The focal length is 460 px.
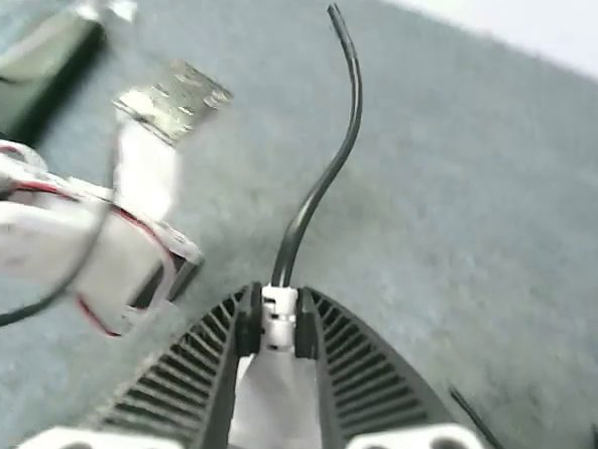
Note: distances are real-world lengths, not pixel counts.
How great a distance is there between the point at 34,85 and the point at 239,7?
0.232m

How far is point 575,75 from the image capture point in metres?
0.435

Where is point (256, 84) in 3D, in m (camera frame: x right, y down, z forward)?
(-0.042, -0.138, 0.447)

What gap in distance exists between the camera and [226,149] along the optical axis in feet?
1.332

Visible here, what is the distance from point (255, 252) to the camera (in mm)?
346

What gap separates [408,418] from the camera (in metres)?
0.082

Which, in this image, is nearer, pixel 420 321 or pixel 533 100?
pixel 420 321

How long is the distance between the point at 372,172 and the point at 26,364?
287 mm

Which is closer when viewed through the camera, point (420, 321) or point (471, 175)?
point (420, 321)

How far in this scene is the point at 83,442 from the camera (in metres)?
0.071

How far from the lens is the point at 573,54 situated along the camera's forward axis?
433 millimetres

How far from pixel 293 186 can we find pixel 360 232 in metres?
0.071

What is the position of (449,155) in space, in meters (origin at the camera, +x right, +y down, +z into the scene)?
(0.125, -0.057, 0.382)

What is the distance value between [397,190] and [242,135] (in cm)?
14.9

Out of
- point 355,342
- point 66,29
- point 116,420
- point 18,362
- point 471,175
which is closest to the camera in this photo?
point 116,420

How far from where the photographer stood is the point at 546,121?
1.313 feet

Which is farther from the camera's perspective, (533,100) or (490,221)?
(533,100)

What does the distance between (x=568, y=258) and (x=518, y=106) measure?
6.09 inches

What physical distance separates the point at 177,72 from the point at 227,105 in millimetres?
71

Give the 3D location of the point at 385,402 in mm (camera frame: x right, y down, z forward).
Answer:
(16, 33, 87)

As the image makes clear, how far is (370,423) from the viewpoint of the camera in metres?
0.082

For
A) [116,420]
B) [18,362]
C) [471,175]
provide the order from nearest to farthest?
1. [116,420]
2. [18,362]
3. [471,175]

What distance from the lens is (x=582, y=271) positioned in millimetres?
322
